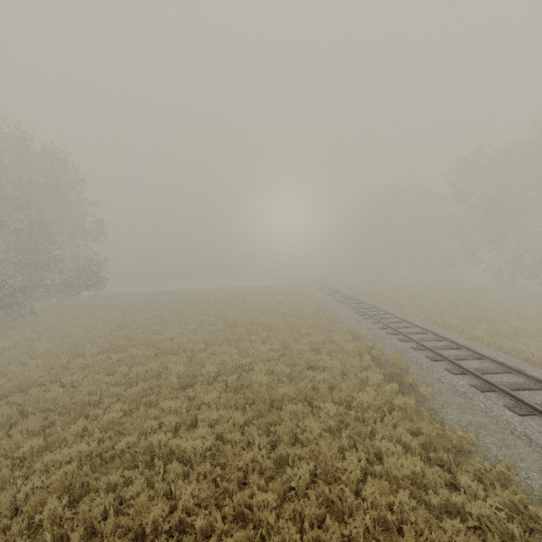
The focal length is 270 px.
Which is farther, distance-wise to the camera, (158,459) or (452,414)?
(452,414)

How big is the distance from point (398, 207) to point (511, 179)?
62.1ft

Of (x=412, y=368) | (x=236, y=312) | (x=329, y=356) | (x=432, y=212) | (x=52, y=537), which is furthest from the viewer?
(x=432, y=212)

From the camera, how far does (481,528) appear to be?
472 centimetres

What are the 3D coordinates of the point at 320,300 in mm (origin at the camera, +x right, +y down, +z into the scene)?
(5113, 3015, 27969)

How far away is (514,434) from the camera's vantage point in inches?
251

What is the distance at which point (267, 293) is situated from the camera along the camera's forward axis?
1329 inches

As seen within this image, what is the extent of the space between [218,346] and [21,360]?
9628 millimetres

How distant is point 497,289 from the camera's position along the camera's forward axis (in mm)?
31484

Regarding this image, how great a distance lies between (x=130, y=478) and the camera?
5.85 m

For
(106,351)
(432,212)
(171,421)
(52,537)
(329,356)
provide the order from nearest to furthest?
(52,537) → (171,421) → (329,356) → (106,351) → (432,212)

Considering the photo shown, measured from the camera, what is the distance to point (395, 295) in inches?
1128

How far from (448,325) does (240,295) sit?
2224 centimetres

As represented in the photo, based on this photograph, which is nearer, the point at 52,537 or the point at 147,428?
the point at 52,537

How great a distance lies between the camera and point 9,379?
1141cm

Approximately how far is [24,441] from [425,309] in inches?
964

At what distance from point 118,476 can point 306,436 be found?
4.22 metres

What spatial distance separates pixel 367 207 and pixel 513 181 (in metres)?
24.0

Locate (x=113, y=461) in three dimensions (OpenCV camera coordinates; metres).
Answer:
(-3.49, 4.22, 5.99)

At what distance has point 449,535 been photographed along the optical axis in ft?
14.4

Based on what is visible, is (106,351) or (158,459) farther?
(106,351)
